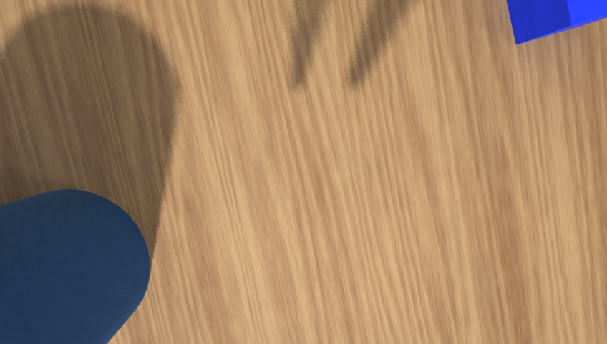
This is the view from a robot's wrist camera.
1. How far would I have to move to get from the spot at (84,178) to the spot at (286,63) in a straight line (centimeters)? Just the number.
10.1
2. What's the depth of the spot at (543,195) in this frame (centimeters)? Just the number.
18.4
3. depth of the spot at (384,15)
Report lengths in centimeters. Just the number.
17.3
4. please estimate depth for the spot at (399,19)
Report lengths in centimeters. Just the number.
17.3
